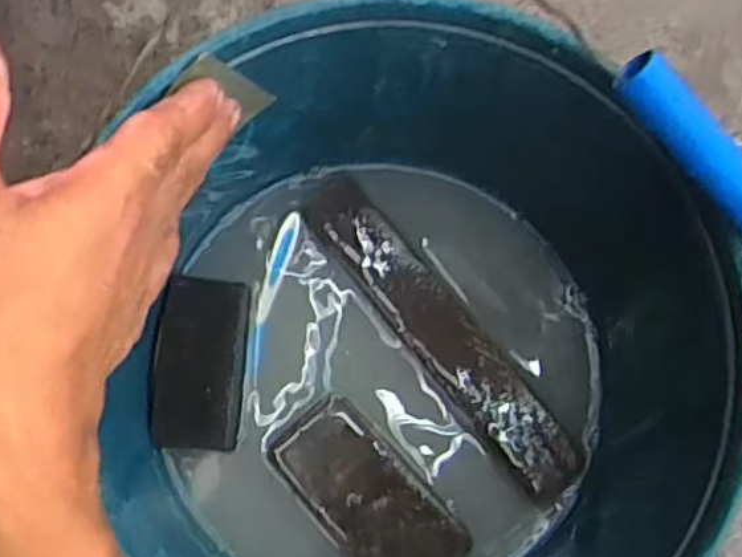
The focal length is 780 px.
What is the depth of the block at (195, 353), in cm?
45.9
